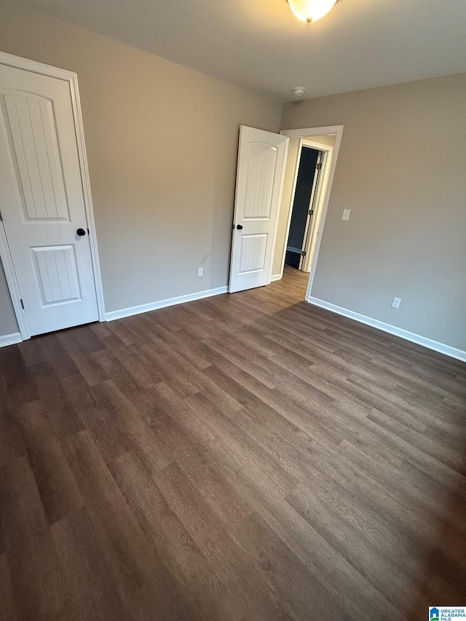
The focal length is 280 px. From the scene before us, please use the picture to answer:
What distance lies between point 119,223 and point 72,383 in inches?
62.1

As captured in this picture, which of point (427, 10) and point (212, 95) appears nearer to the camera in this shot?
point (427, 10)

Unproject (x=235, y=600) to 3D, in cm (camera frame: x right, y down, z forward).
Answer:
(1, 112, 108)

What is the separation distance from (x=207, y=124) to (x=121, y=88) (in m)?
0.95

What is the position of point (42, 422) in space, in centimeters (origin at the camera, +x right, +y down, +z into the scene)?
(-121, 72, 179)

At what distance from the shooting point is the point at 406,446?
183 cm

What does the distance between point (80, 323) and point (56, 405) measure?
1163mm

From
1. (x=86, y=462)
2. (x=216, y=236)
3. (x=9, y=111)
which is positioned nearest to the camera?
(x=86, y=462)

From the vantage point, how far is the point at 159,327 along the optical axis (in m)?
3.02

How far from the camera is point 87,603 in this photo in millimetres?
1040

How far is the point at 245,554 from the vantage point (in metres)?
1.22

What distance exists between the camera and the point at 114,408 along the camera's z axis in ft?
6.36

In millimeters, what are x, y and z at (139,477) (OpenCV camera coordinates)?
(-502, 895, 1505)

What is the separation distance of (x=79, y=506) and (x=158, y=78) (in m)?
3.36

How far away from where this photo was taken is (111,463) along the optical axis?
1.57 m

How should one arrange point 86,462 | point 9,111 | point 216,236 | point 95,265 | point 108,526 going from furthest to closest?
1. point 216,236
2. point 95,265
3. point 9,111
4. point 86,462
5. point 108,526

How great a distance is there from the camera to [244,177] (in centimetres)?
354

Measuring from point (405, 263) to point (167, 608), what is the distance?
131 inches

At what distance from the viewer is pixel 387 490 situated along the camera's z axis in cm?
154

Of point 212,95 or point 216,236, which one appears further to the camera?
point 216,236

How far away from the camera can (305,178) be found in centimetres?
636

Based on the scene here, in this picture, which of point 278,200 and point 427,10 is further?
point 278,200

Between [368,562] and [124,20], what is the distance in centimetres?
355
